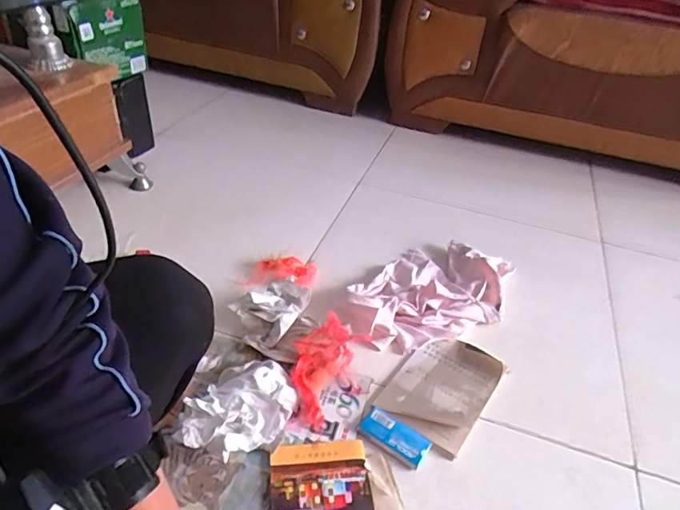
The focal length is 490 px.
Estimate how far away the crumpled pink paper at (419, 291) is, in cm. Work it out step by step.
Edges: (351, 321), (513, 267)
Physical span ~ 32.3 cm
Span in the image = sqrt((513 - 351)**2 + (321 - 267)**2) = 171 px
Depth = focal length * physical span / span in the image = 490 * 32.3 / 171 = 92.6 cm
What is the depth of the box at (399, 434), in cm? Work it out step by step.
Edges: (363, 416), (424, 457)
Physical span ~ 10.3 cm
Span in the image = sqrt((424 - 363)**2 + (457 - 416)**2) = 73 px
Depth = focal length * physical span / span in the image = 490 * 10.3 / 73 = 69.1 cm
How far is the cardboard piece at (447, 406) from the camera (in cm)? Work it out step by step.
Edges: (471, 343), (414, 430)
Physical span ~ 16.2 cm
Span in the image = sqrt((471 - 414)**2 + (430 - 343)**2) = 104 px
Depth = focal length * physical span / span in the image = 490 * 16.2 / 104 = 76.3 cm
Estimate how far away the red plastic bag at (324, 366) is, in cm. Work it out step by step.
Edges: (349, 328), (298, 417)
Physical span ~ 15.8 cm
Span in the image = sqrt((349 - 298)**2 + (417 - 328)**2) = 103 px
Depth = focal length * physical span / span in the image = 490 * 15.8 / 103 = 75.2 cm
